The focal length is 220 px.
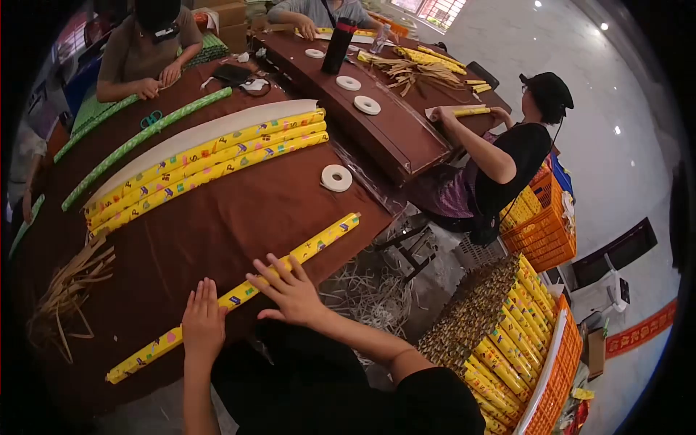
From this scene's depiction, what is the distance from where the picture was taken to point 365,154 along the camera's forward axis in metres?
0.583

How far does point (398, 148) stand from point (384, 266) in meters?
0.924

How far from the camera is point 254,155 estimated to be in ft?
1.570

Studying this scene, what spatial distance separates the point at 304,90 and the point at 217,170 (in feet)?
1.331

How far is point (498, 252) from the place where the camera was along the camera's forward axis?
132.4 cm

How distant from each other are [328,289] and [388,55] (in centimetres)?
132.2

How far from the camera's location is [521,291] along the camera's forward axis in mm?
537

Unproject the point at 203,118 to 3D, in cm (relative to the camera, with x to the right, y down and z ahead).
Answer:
(-42.0, -29.0, 50.2)

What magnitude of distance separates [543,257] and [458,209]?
0.883 metres

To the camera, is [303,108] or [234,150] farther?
[303,108]

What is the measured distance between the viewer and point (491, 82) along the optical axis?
63.36 inches

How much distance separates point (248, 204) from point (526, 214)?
164.0 centimetres

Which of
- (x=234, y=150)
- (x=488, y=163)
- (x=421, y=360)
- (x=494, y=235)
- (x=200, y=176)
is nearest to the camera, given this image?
(x=421, y=360)

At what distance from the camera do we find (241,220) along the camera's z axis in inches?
16.80

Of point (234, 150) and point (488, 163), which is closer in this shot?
point (234, 150)

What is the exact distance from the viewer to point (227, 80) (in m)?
0.600

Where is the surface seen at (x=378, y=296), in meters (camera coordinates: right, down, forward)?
(0.179, 0.456, 1.240)

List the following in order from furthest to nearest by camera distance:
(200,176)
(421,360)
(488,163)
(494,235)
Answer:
(494,235), (488,163), (200,176), (421,360)

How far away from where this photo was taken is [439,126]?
27.19 inches

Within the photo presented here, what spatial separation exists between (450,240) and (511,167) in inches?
19.80

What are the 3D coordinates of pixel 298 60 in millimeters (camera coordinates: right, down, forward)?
(-179, -574, 649)

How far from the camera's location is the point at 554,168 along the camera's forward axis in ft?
4.278
